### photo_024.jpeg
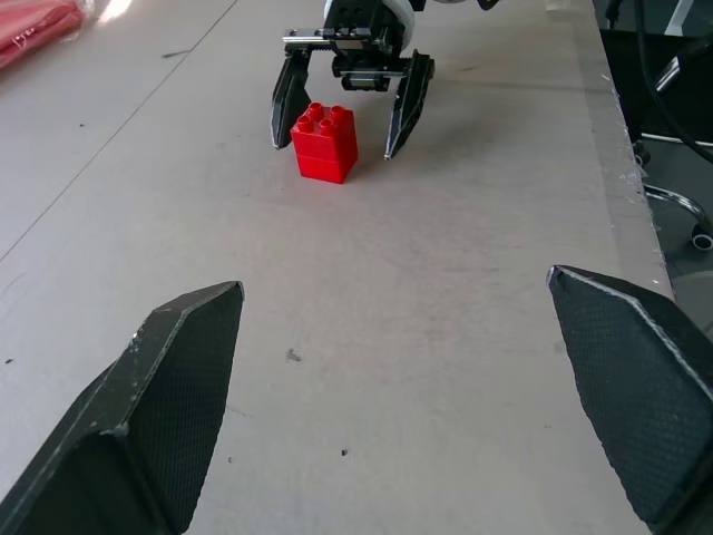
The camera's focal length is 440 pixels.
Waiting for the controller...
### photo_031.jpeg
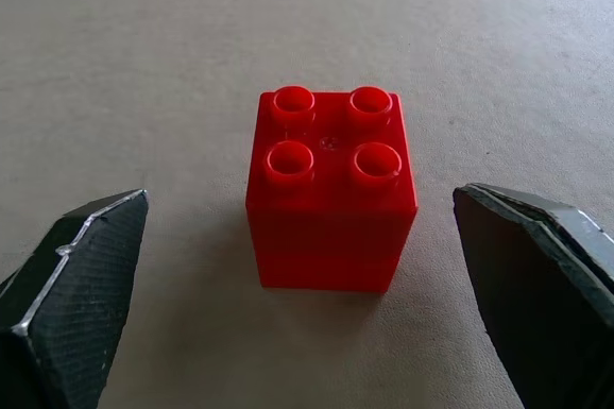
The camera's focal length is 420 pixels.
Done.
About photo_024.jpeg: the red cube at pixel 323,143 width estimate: 1.6 in
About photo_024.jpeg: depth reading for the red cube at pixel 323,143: 10.9 in
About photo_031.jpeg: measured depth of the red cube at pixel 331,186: 3.2 in
